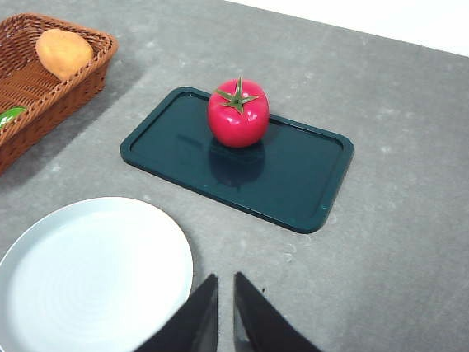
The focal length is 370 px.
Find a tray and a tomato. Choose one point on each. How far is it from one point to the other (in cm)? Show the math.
Tray: pixel (284, 179), depth: about 44.7 cm
Tomato: pixel (238, 105), depth: about 43.3 cm
Difference across the image: about 10.3 cm
Depth difference = 44.7 - 43.3 = 1.4 cm
Total distance = sqrt(difference across the image^2 + depth difference^2) = sqrt(10.3^2 + 1.4^2) = 10.4 cm
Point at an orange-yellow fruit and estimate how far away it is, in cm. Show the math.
Pixel: (64, 51)
Opposite edges: (45, 67), (77, 34)
Size in the image = sqrt((77 - 45)^2 + (67 - 34)^2) = 46 px
Actual size: about 6.4 cm
Depth = focal length * actual size / size in the image = 370 * 6.4 / 46 = 51.5 cm
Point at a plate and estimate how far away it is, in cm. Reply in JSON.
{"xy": [97, 275], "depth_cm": 36.6}
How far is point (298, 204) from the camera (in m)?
0.423
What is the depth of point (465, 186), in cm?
44.7
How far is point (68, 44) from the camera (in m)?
0.503
